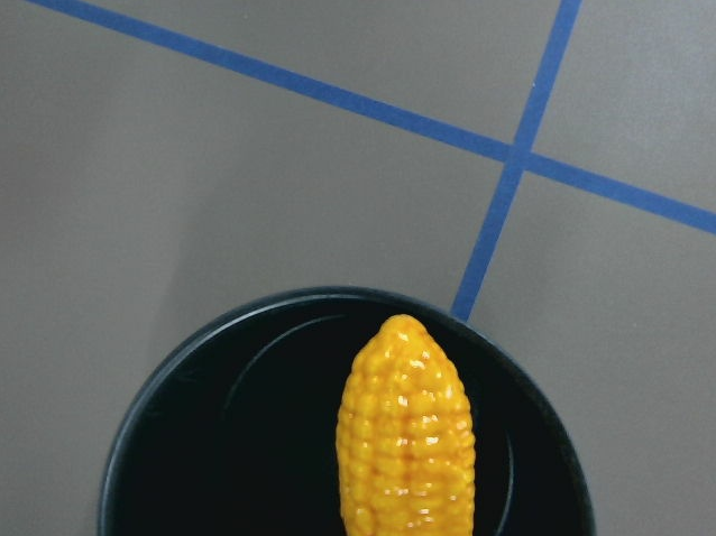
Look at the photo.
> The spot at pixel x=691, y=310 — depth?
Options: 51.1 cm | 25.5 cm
25.5 cm
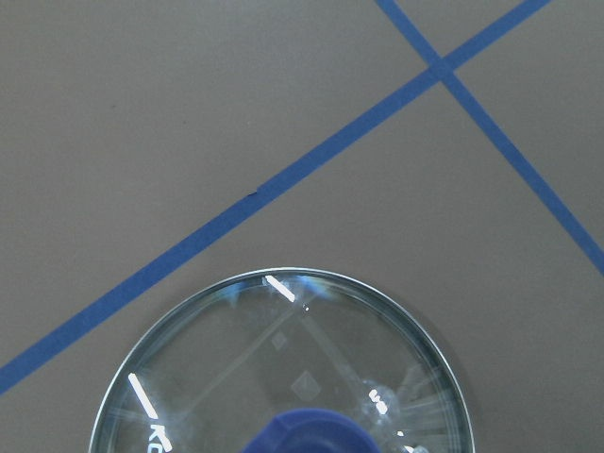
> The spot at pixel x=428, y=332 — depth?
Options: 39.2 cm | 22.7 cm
22.7 cm
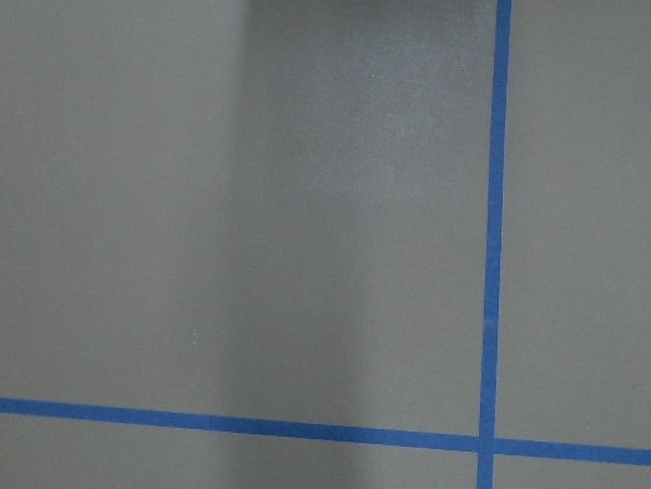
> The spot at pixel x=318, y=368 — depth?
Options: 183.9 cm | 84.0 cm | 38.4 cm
38.4 cm
